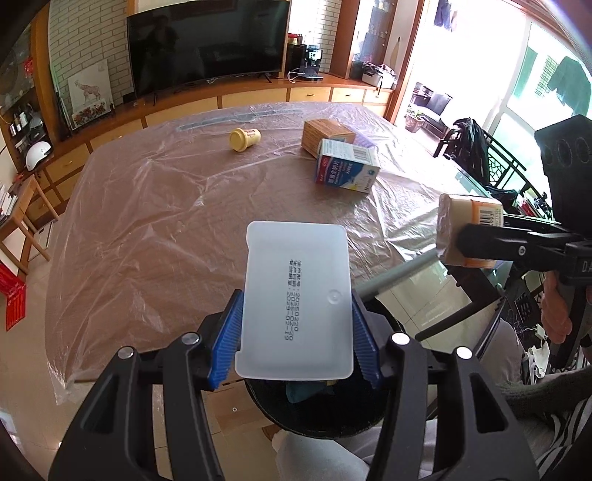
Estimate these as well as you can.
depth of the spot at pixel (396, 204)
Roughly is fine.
approx. 28 centimeters
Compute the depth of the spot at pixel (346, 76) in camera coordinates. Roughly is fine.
approx. 196 centimeters
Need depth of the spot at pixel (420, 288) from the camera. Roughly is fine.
approx. 112 centimeters
